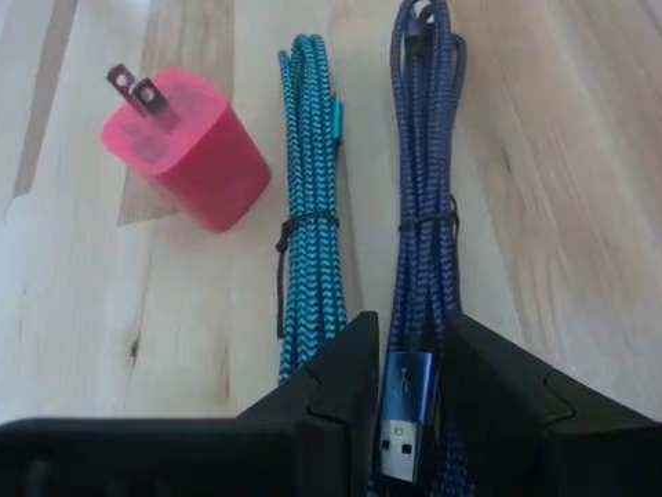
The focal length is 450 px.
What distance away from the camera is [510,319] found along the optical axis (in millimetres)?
122

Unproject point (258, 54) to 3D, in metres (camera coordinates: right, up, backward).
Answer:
(-0.031, 0.084, -0.196)

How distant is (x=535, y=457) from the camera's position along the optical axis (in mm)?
59

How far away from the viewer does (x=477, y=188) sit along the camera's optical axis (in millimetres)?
142

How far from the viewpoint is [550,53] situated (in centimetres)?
15.7

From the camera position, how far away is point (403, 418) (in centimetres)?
10.3

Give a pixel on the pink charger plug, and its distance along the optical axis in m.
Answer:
(189, 145), 0.130 m

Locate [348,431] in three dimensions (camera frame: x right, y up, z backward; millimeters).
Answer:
(2, -25, -60)

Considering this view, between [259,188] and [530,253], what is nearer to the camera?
[530,253]

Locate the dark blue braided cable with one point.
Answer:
[426,180]

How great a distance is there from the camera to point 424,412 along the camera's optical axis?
0.337 ft

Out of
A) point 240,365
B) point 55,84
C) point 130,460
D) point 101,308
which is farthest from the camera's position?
point 55,84

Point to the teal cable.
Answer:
(306,207)

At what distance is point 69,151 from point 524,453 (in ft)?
0.684

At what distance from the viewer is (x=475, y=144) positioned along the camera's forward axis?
14.9 centimetres

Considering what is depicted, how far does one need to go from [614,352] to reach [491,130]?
0.080 meters

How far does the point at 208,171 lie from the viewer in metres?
0.138

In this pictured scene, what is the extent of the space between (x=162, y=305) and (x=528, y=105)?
142 mm

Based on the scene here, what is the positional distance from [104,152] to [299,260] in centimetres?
11.5

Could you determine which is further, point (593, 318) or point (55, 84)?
point (55, 84)
